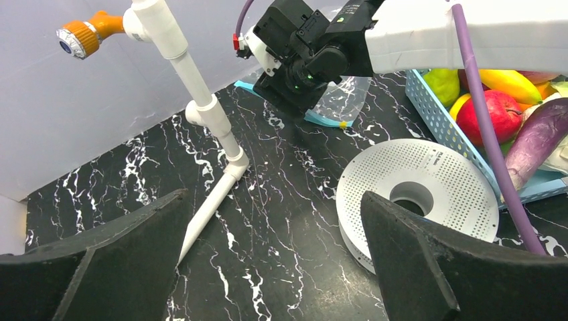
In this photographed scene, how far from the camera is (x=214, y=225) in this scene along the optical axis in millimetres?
504

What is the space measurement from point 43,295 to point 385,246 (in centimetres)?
10.9

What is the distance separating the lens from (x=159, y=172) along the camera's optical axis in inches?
23.54

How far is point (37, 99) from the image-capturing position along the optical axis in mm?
528

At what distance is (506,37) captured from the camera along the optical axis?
0.215 meters

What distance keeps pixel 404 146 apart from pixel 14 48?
25.04 inches

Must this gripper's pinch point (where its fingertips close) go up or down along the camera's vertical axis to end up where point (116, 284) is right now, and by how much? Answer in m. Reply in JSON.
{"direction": "down", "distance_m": 0.018}

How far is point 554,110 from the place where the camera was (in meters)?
0.351

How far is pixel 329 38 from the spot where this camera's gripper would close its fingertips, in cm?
21.9

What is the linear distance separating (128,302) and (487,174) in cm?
42.2

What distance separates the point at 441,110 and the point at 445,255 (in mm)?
416

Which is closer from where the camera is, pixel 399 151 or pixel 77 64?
pixel 399 151

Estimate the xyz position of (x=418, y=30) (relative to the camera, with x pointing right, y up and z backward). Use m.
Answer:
(0.120, 0.115, -0.247)

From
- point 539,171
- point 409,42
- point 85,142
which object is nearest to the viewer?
point 409,42

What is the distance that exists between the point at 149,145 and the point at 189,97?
14.4 centimetres

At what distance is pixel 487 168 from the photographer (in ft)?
1.192

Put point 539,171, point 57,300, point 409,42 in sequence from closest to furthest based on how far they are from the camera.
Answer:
point 57,300
point 409,42
point 539,171

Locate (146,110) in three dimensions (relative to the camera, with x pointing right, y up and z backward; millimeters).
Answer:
(-296, 120, -645)

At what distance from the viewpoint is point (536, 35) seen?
0.665 ft

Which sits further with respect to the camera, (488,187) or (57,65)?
(57,65)

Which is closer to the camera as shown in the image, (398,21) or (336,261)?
(398,21)

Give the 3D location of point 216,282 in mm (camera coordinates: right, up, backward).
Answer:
(-97, -186, -451)

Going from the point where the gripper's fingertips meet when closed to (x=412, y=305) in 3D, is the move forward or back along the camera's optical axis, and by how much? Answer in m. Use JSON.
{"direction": "back", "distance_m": 0.056}

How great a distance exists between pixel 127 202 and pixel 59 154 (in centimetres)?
20.5

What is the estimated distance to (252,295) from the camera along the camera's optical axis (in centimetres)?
42.8

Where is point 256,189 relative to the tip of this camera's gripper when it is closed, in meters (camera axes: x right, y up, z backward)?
(-0.038, -0.030, -0.374)

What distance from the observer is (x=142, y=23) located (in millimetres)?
304
